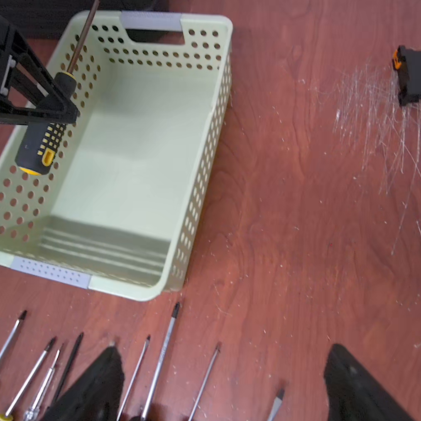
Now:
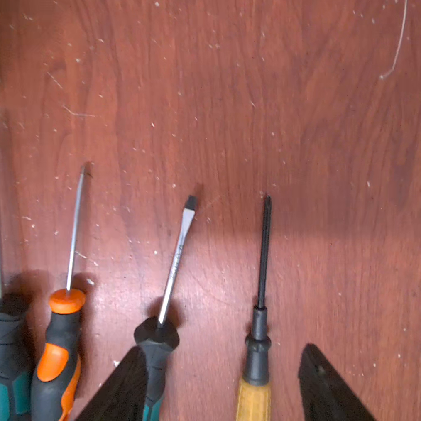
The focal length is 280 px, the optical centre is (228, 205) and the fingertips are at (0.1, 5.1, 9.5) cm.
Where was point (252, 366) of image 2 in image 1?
out of view
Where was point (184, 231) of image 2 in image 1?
[272, 414]
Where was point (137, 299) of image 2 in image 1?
out of view
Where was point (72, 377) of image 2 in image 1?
out of view
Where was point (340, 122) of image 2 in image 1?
[386, 367]
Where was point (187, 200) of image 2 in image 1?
[278, 390]
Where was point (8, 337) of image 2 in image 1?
out of view
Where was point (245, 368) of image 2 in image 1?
out of view
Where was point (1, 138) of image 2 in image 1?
[178, 314]
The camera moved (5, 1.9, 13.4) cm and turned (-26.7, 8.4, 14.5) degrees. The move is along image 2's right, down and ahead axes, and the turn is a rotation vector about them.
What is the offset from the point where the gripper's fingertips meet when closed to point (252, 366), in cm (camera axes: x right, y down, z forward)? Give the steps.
Match in image 1: out of view, so can't triangulate
Depth by eye ≈ 17.7 cm
Right of the camera ≈ 1.5 cm
Down from the camera ≈ 9.5 cm
Offset = (right, down, depth) - fingertips = (1.5, 9.5, 17.7) - (0.1, 5.1, 9.5) = (1.4, 4.4, 8.2) cm
If I closed now, would that point be between the fingertips? no
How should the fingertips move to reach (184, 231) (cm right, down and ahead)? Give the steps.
Match in image 1: (272, 414)
Lens distortion: small
With the camera's turn undone = (272, 414) rotated by (26.7, -8.4, -14.5) degrees = (252, 245)
Parallax in x = 252 - 184 = 68 px
Pixels from centre = 252 - 228 = 24 px
Depth = (focal length × move right - pixels from centre × move ahead) / parallax = (280 × 5 - 24 × 13.4) / 68 = (1400 - 321.6) / 68 = 1078.4 / 68 = 15.9 cm
Right of the camera = (x - centre x) × depth / focal length = (184 - 228) × 15.9 / 280 = -2.5 cm
Down from the camera = (y - centre y) × depth / focal length = (231 - 205) × 15.9 / 280 = 1.5 cm
Offset = (right, down, depth) - fingertips = (-2.5, 1.5, 15.9) - (0.1, 5.1, 9.5) = (-2.6, -3.6, 6.4) cm
If I closed now, would that point be between the fingertips? no
